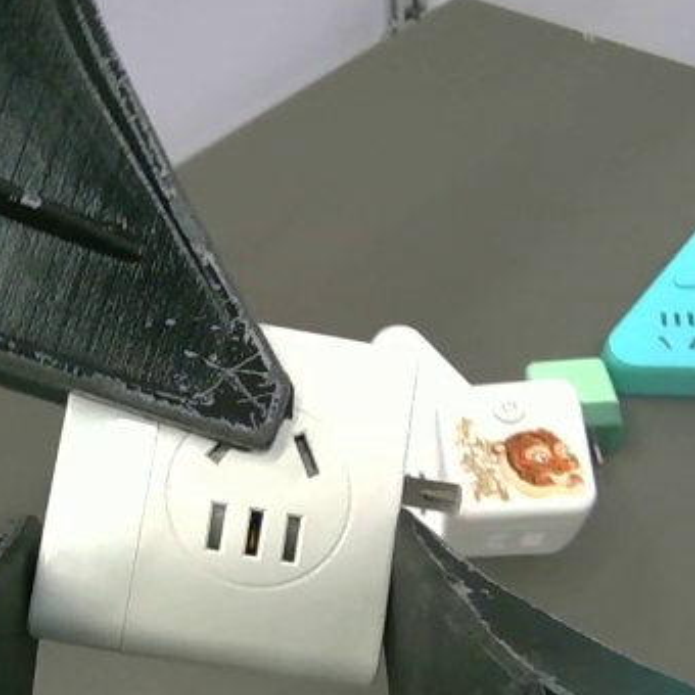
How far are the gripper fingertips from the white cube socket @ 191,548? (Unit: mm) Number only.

20

